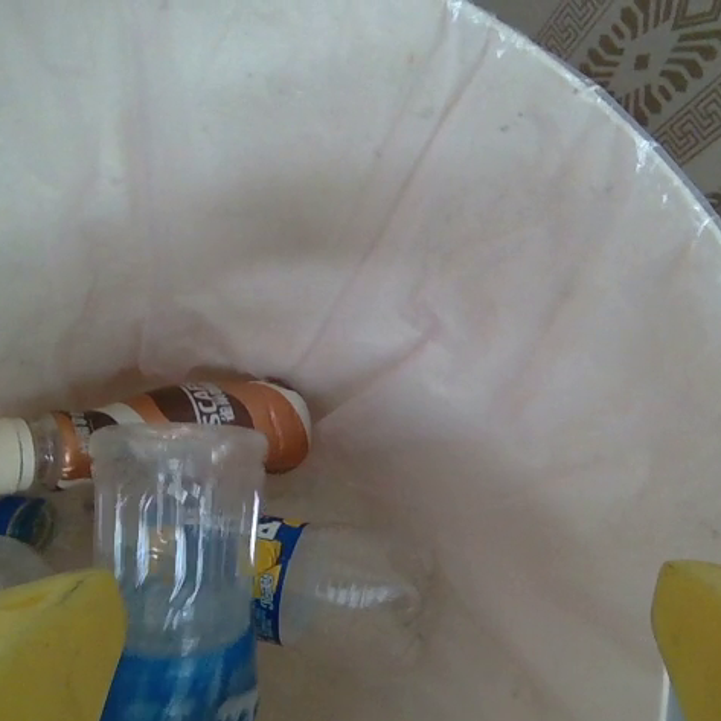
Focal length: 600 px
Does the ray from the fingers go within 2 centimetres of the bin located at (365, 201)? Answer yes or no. no
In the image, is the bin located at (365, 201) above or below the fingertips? above
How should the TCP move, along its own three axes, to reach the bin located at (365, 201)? left: 0.5 centimetres, up: 3.7 centimetres and forward: 13.2 centimetres
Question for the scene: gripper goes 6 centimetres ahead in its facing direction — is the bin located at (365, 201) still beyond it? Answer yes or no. yes
